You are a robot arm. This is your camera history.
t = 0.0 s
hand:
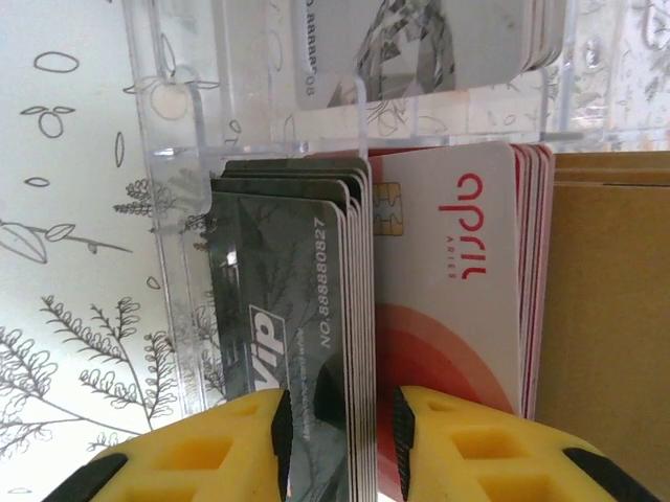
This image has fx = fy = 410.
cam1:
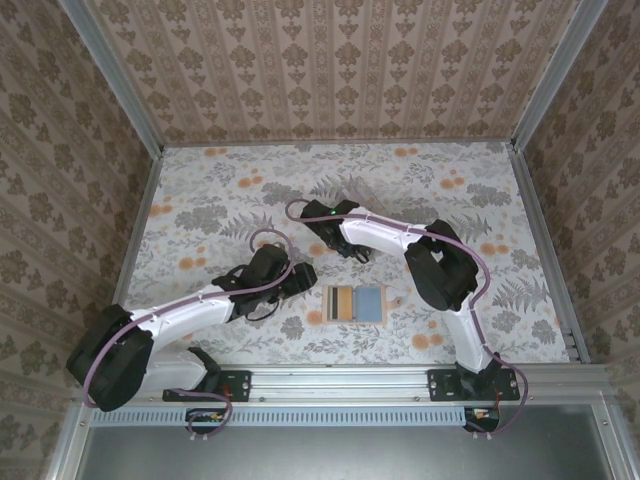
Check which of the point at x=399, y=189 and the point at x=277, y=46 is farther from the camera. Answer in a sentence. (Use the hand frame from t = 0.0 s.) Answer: The point at x=277, y=46 is more distant.
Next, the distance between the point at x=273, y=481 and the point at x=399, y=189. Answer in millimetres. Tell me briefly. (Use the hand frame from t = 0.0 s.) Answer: Straight line: 59 millimeters.
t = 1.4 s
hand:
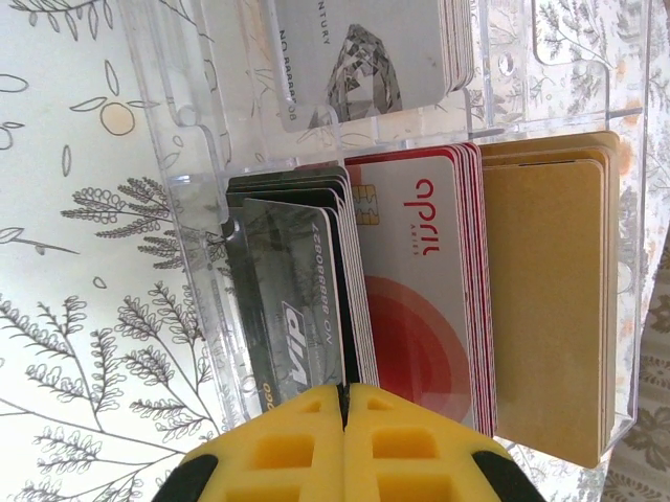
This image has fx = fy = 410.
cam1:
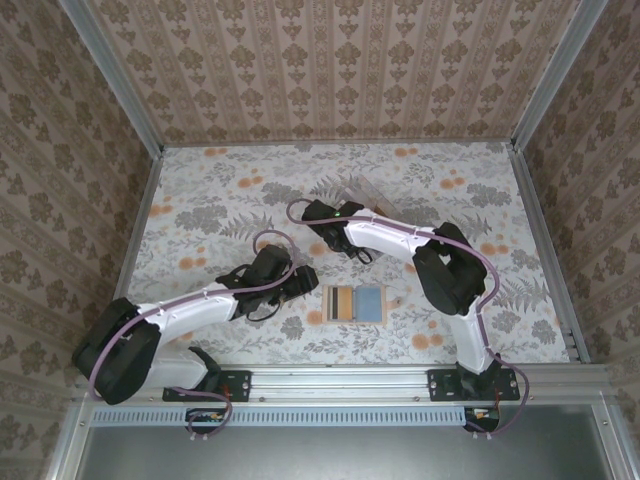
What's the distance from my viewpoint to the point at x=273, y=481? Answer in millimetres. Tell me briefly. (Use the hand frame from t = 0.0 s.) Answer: Roughly 73 millimeters.
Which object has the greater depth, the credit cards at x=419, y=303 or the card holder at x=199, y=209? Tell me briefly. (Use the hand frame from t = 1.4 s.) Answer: The card holder, I'd say.
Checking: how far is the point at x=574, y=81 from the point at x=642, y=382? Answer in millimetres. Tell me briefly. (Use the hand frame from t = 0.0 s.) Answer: Around 183 millimeters, point to point.
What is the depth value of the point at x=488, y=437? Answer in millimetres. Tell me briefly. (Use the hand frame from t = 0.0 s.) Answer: Close to 71 millimeters.
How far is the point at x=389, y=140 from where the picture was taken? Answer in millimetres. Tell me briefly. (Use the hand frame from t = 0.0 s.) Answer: 148 millimeters from the camera.
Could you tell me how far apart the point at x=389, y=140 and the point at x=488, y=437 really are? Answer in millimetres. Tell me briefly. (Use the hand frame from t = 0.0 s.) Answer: roughly 106 millimeters
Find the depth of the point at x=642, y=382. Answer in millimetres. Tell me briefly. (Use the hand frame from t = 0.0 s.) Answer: Roughly 77 millimeters.
